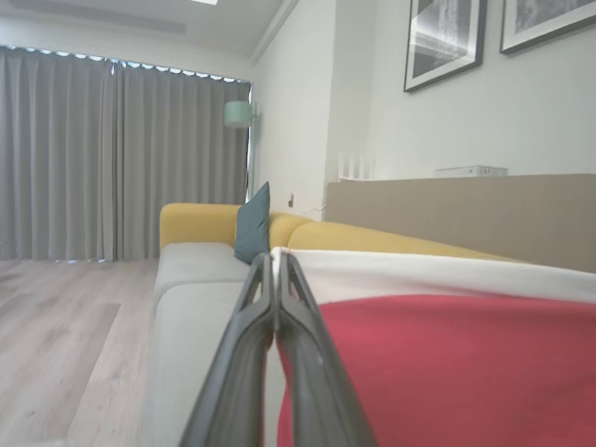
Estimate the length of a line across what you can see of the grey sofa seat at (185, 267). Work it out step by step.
Actual span ~ 49.7 cm
Edge pixels: (157, 274), (233, 256)
Span in the image = sqrt((233 - 157)**2 + (274 - 256)**2) = 78 px
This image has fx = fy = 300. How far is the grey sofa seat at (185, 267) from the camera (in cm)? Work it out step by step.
Distance = focal length * actual span / span in the image = 300 * 49.7 / 78 = 191.2 cm
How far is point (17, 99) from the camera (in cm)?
278.8
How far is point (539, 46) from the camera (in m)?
0.973
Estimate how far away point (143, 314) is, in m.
1.902
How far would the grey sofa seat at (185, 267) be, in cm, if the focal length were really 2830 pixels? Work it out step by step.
Distance = focal length * actual span / span in the image = 2830 * 49.7 / 78 = 1803.2 cm
